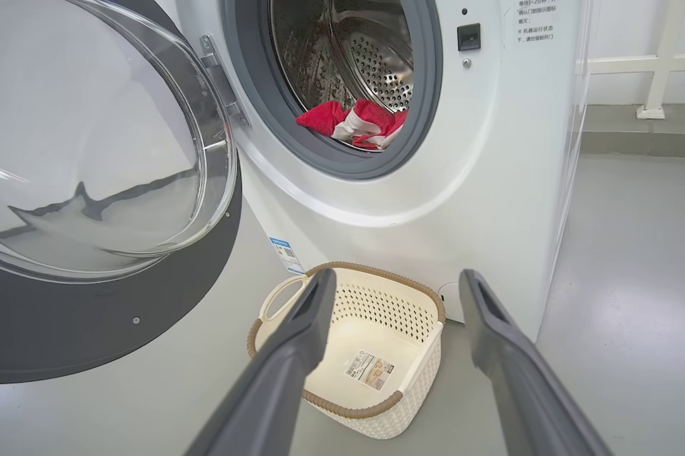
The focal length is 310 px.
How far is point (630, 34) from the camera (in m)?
0.846
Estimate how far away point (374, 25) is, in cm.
68.7
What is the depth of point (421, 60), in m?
0.335
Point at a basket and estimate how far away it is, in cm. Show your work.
Location: (419, 298)
Opposite edges: (317, 408), (382, 270)
Span in pixels = √((382 - 317)² + (408 - 270)²) = 153 px
Physical span ≈ 24.0 cm
Distance from the camera = focal length · physical span / span in pixels = 310 · 24.0 / 153 = 48.6 cm
